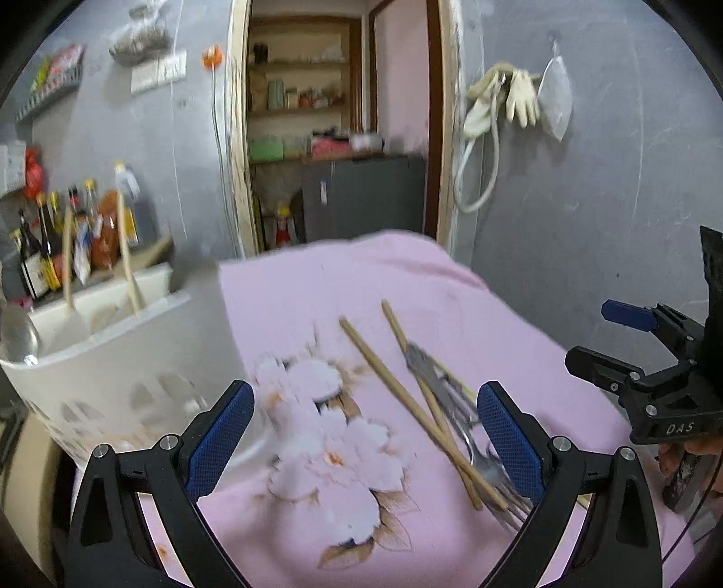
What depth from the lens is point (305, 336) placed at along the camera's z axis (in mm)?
267

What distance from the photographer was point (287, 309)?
11.99 inches

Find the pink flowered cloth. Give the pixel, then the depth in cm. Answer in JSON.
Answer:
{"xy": [353, 290], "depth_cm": 33.9}

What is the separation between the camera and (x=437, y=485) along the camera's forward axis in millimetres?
143

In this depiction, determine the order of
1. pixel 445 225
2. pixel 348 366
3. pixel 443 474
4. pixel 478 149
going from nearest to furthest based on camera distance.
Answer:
pixel 443 474 < pixel 348 366 < pixel 478 149 < pixel 445 225

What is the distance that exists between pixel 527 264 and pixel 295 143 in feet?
5.70

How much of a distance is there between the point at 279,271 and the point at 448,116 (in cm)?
84.1

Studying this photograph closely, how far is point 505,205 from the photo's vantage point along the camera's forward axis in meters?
0.82

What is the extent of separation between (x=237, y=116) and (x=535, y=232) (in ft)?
3.07

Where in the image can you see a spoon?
(18,337)

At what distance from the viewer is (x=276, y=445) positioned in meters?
0.16

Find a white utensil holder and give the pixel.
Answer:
[113,362]

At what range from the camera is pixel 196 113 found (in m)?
0.50

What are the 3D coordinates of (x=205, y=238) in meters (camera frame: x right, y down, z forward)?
(-0.450, -0.191, 0.686)

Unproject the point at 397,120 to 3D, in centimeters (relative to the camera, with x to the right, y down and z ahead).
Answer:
(20.5, -108.7, 136.2)

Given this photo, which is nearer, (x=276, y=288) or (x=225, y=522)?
(x=225, y=522)

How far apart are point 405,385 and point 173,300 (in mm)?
320

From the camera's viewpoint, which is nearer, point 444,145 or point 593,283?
point 593,283

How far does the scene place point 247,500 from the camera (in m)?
0.13

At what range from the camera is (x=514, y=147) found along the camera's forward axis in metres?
0.70
